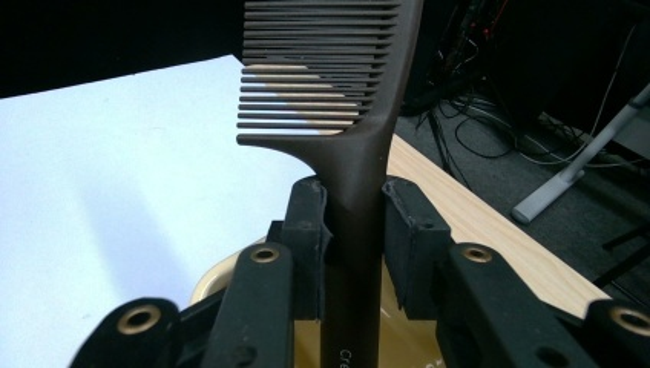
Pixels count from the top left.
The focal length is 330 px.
For this image, determine the depth of the dark comb at (348, 131). Give it in cm. Don't use digits.
Nine centimetres.

i need the depth for the point at (397, 253)
Give it in cm. Don't use digits.
Eight centimetres.

From the camera's point of view, is the point at (173, 108) more than 44 centimetres away?
No.

closest to cam between the point at (198, 63) and the point at (207, 331)?
The point at (207, 331).

What distance separates the point at (83, 52) from the camera? Give it in cm. Don't use digits.
Fifty-nine centimetres.

Work out how far the dark comb at (348, 131) is from the point at (83, 52). Give it in cm. Don't use digits.
Seventy centimetres.

Could you check if the point at (571, 249) is closer to the camera than 200 centimetres?
Yes.

